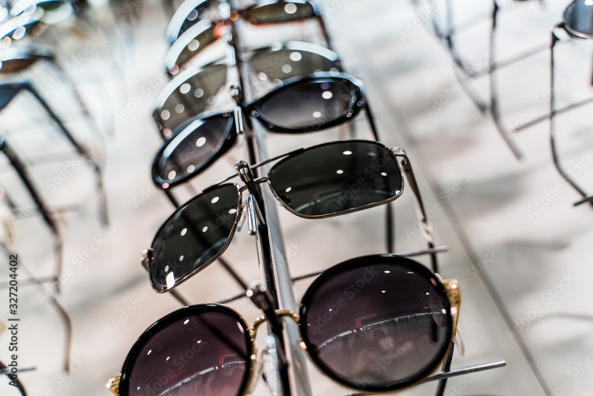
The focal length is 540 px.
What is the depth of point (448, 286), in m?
0.211
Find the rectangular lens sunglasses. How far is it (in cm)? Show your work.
Position in the image: (292, 190)
Edge pixels: (143, 261), (406, 159)
Apparent size = √((406 - 143)² + (261 - 159)²) = 282 px
True size ≈ 13.0 cm
Depth = focal length × true size / apparent size = 540 × 13.0 / 282 = 24.9 cm
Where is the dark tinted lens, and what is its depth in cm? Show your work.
Position in the image: (376, 323)
Edge pixels: (300, 323), (450, 324)
Apparent size = √((450 - 300)² + (324 - 323)²) = 150 px
True size ≈ 5.8 cm
Depth = focal length × true size / apparent size = 540 × 5.8 / 150 = 20.9 cm
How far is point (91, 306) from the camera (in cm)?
32.9
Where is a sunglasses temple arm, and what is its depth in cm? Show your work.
Position in the image: (418, 205)
Edge pixels: (399, 148), (437, 271)
Apparent size = √((437 - 399)² + (271 - 148)²) = 129 px
True size ≈ 6.5 cm
Depth = focal length × true size / apparent size = 540 × 6.5 / 129 = 27.2 cm
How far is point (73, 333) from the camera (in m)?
0.315
